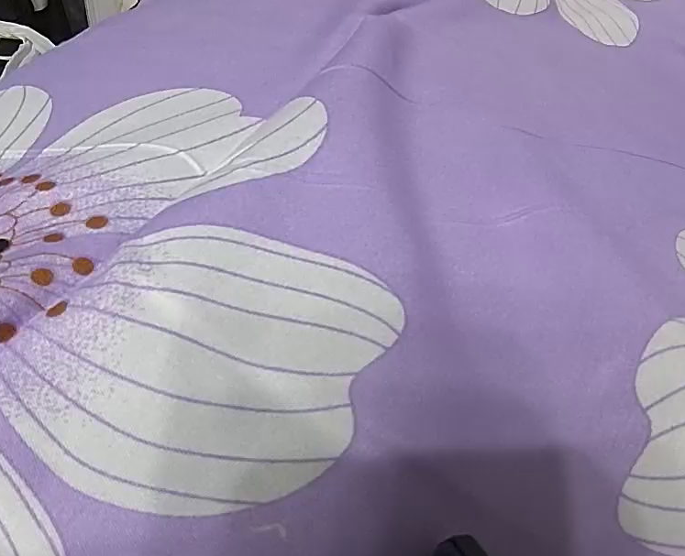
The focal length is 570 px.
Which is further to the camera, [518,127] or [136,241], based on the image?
[518,127]

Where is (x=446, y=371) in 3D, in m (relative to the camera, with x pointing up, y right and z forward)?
(-0.021, 0.025, 0.131)

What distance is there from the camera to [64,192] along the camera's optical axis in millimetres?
155

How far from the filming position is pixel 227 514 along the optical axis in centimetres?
10.1

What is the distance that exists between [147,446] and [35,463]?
0.025 meters

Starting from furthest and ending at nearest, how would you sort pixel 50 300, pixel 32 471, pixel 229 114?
pixel 229 114 → pixel 50 300 → pixel 32 471

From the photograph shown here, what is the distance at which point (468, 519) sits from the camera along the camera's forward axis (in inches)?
4.28

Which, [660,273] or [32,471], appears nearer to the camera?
[32,471]

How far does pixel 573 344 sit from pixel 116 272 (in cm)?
12.1

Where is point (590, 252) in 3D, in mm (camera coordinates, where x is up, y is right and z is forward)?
(11, 81, 171)

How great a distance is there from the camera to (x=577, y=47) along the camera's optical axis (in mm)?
339

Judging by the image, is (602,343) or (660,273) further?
(660,273)

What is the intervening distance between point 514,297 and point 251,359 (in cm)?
7.6

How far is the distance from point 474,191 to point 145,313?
0.113 m

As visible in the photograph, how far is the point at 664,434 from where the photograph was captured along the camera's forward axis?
11.9 cm

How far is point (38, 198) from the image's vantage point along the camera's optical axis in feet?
0.502

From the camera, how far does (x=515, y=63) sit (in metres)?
0.279

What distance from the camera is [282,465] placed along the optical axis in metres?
0.110

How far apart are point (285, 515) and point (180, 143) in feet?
0.409

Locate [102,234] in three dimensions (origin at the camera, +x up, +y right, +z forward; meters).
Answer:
(0.013, -0.065, 0.144)

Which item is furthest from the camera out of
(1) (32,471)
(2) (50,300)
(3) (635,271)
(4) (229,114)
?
(4) (229,114)

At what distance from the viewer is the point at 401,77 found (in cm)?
23.4

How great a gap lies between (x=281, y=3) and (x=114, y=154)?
0.576 ft
